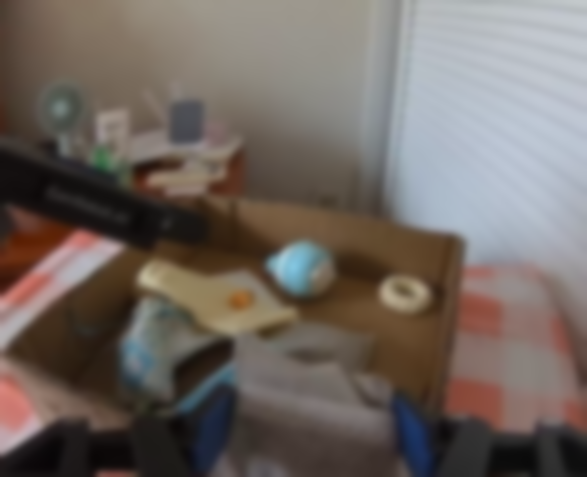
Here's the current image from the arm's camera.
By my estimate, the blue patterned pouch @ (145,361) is 246 mm from the camera.
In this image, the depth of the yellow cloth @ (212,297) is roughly 303 mm.
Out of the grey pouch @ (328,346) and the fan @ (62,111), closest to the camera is the grey pouch.
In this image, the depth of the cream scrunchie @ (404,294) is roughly 361 mm.
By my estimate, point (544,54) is 378 mm from the camera.
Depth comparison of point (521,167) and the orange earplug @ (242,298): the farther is point (521,167).
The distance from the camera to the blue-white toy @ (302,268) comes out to 334 mm.
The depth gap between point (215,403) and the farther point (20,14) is 600 mm.
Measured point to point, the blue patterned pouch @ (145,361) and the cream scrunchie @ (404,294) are 221 mm apart.
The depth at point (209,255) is 417 mm.
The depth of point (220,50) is 844 mm.
